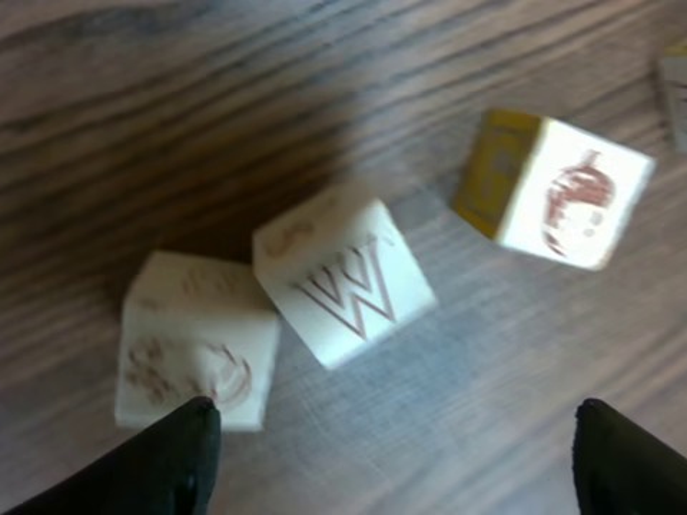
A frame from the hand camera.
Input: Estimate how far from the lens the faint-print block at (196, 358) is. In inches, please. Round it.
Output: 4 inches.
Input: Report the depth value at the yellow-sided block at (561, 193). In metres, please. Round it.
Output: 0.10 metres.
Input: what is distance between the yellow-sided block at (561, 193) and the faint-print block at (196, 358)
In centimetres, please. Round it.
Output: 9 centimetres.
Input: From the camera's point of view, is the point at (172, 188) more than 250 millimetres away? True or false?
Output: False.
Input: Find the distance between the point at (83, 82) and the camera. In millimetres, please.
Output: 106 millimetres.
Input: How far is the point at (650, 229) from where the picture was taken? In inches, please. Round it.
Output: 6 inches.
